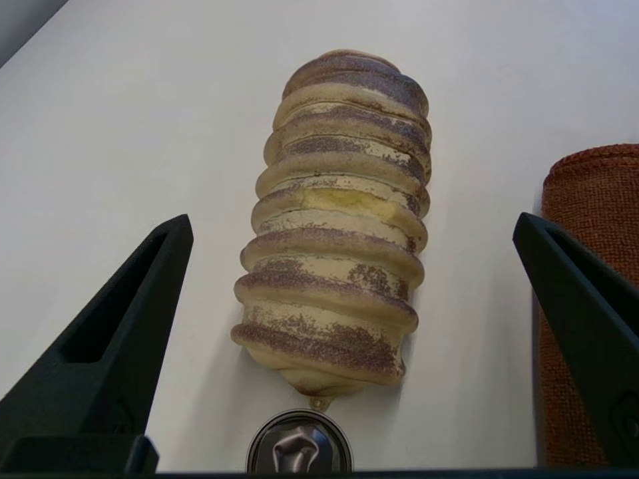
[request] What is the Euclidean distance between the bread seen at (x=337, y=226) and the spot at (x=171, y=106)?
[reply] 15.5 cm
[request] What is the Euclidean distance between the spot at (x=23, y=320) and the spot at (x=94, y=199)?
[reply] 6.5 cm
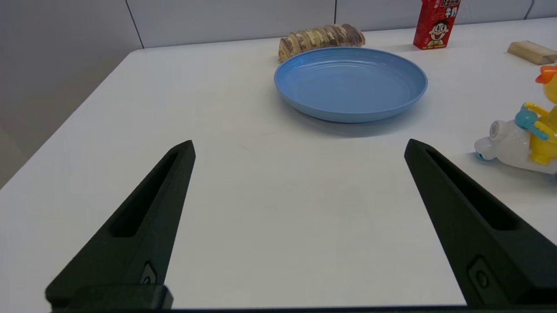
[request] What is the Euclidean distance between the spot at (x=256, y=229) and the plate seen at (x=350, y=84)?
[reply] 26.2 cm
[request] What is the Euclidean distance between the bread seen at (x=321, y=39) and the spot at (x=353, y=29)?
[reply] 6.9 cm
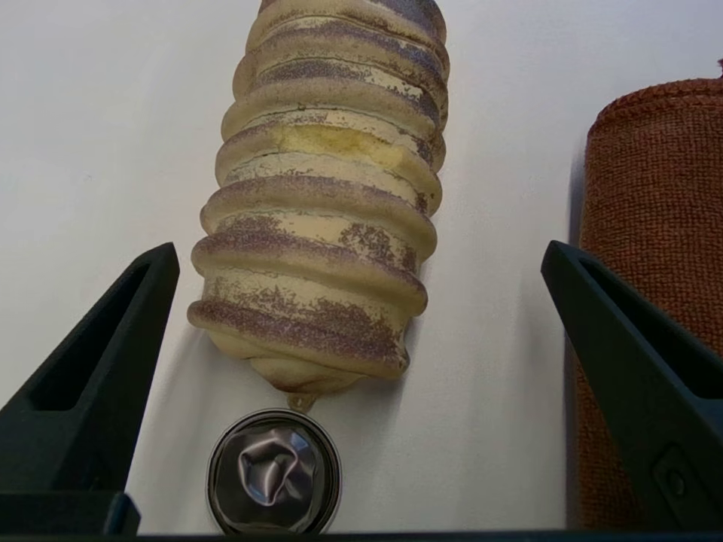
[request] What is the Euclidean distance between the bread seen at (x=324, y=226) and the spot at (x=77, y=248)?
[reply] 10.0 cm
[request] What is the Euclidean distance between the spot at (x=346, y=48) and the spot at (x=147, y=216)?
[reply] 9.0 cm
